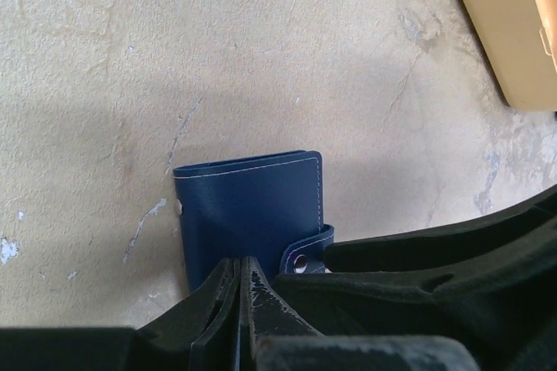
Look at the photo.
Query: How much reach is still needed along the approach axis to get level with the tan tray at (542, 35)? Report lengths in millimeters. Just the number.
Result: 155
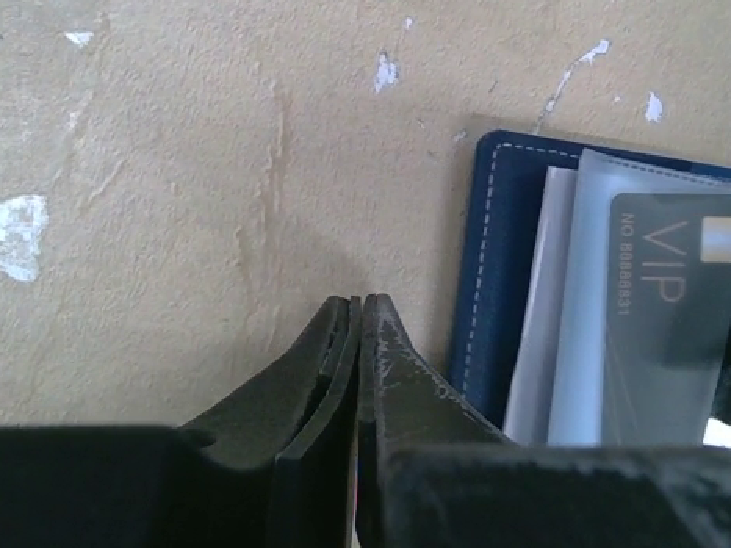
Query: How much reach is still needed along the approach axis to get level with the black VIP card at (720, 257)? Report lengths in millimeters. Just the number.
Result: 16
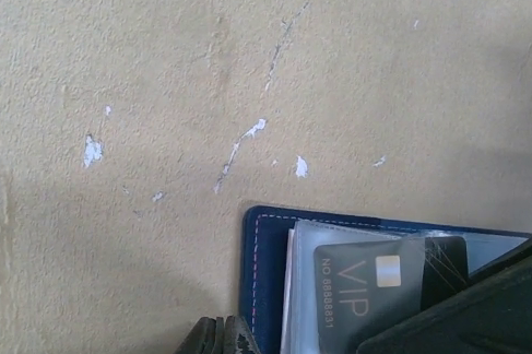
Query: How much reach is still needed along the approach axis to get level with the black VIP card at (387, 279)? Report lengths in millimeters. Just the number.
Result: 25
